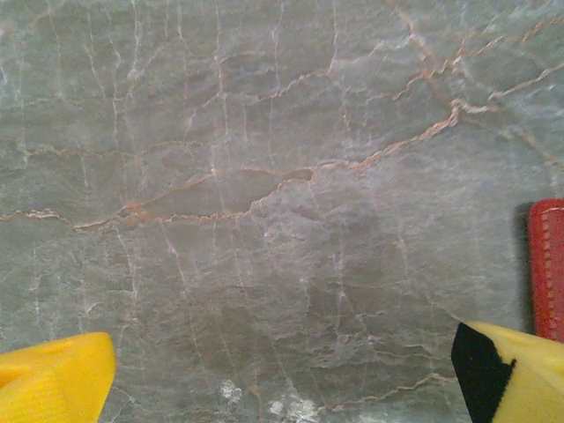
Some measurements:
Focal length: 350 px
Compute the depth of the spot at pixel [329, 331] in camera coordinates. Reply in plain English.
Answer: Its depth is about 4.7 inches.
Tell me how far into the scene the spot at pixel [517, 389] sits, measured from the camera. Reply in plain English.
Answer: Roughly 2.7 inches from the viewpoint.
Which is closer to the camera if you compare the spot at pixel [131, 209] and the spot at pixel [455, 405]? Reply in plain English.
Answer: The closer one is the spot at pixel [455, 405].
